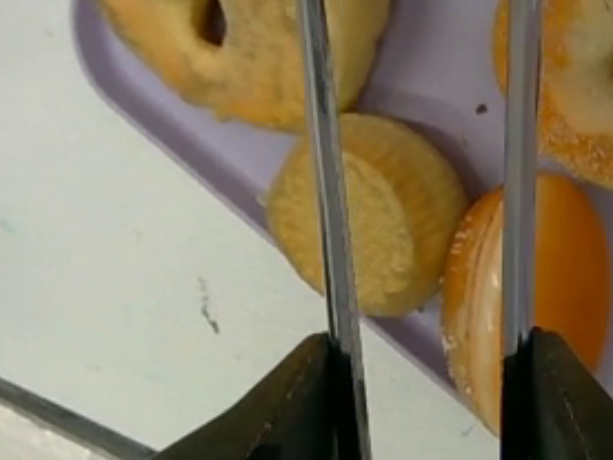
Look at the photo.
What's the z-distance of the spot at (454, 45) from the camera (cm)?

~27.4 cm

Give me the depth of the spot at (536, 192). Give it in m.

~0.240 m

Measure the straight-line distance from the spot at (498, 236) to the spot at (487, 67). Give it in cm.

~6.3 cm

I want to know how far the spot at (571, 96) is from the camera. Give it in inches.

~9.0 in

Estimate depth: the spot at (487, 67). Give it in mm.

~270 mm

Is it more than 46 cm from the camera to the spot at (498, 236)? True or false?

false

